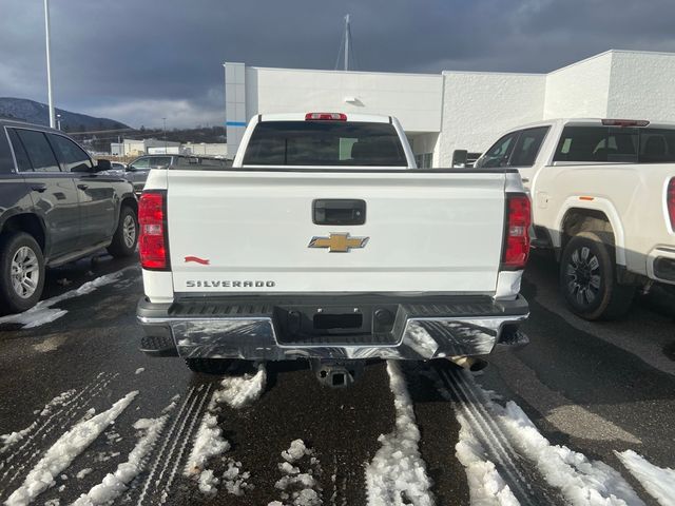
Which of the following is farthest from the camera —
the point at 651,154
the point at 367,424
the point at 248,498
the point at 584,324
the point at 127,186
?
the point at 127,186

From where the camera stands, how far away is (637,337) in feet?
15.6

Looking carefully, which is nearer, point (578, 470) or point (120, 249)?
point (578, 470)

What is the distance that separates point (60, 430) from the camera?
10.1ft

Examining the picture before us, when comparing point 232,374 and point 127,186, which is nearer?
point 232,374

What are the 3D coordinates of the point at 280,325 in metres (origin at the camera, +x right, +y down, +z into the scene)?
(-0.33, 0.41, 2.80)

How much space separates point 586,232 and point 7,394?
528cm

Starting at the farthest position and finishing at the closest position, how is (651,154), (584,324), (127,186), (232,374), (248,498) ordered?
(127,186)
(651,154)
(584,324)
(232,374)
(248,498)

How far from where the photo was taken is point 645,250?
4.14 metres

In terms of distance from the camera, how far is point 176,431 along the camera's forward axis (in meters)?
3.07

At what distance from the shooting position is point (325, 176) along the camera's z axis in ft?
9.12

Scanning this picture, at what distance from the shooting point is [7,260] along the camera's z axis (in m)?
4.94

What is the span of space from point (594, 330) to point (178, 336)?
4.07 m

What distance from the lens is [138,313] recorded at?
2744 mm

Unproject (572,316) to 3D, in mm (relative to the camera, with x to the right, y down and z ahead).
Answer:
(2531, 688, 5336)

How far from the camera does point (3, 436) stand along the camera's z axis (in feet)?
9.88

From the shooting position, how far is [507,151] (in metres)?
7.38

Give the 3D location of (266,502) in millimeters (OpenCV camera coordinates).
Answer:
(-353, 1238, 2455)

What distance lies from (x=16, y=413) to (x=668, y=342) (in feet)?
17.9

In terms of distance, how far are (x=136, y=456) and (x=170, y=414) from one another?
492 mm

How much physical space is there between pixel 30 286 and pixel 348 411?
4.01 meters

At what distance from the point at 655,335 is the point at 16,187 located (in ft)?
21.6
